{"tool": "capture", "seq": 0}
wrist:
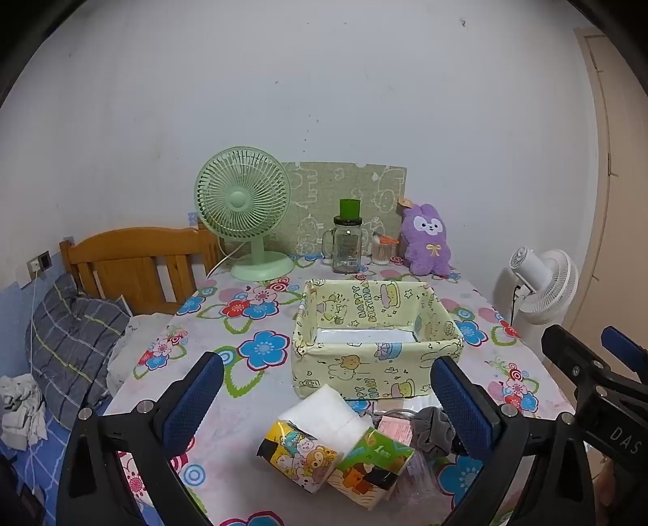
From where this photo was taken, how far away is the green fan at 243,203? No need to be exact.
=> I'd estimate 48 cm.
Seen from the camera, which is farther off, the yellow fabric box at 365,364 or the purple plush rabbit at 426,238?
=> The farther one is the purple plush rabbit.
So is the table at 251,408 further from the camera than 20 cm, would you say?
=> yes
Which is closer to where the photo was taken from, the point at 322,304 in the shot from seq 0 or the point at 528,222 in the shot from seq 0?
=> The point at 322,304 in the shot from seq 0, by the look of it.
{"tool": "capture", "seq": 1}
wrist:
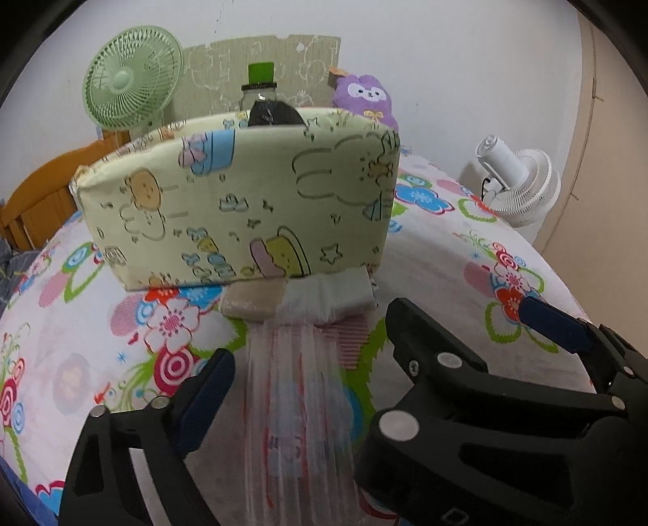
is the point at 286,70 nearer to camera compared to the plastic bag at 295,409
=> no
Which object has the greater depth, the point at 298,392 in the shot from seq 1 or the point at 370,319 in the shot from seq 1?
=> Farther: the point at 370,319 in the shot from seq 1
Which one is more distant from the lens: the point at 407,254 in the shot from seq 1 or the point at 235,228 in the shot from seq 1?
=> Probably the point at 407,254 in the shot from seq 1.
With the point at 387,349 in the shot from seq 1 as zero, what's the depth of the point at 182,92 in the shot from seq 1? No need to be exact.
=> That's about 27 cm.
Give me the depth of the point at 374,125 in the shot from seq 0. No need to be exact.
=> That's 60 cm.
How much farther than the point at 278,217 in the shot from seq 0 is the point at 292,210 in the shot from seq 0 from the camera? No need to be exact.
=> Roughly 18 cm.
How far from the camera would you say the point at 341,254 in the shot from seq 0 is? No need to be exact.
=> Depth: 62 cm.
